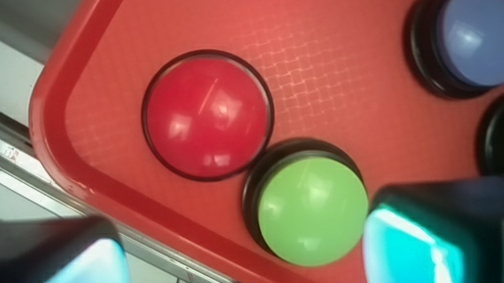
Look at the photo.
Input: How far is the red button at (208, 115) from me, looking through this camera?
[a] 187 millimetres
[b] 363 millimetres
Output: a
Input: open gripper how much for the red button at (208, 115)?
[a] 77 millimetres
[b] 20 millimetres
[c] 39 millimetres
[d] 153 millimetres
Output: a
